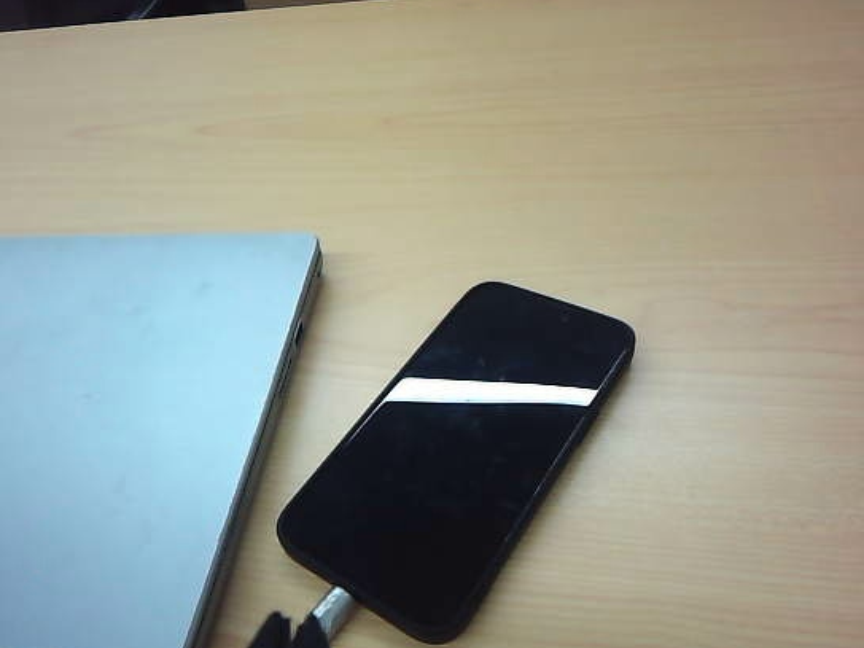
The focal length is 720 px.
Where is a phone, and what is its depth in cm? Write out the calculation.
Pixel: (459, 454)
Opposite edges: (382, 392), (545, 498)
Size in the image = sqrt((545 - 382)^2 + (498 - 392)^2) = 194 px
Physical size ≈ 8.1 cm
Distance = focal length * physical size / size in the image = 720 * 8.1 / 194 = 30.1 cm
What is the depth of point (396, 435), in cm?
29.2
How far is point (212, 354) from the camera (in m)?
0.328
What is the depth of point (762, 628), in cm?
23.2
